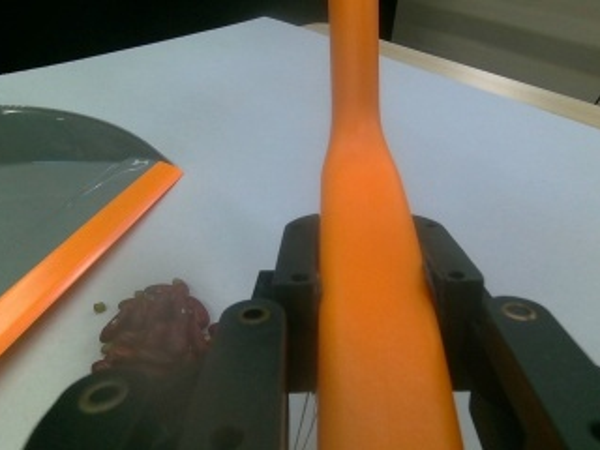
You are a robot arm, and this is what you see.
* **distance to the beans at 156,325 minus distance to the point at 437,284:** 9.6 cm
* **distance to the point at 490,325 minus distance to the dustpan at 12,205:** -17.8 cm
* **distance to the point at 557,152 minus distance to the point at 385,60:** -14.4 cm
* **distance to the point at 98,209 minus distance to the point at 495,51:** -106.3 cm
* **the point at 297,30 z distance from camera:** 50.1 cm
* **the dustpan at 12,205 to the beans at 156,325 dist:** 13.9 cm
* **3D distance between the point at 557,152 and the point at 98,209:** 29.5 cm
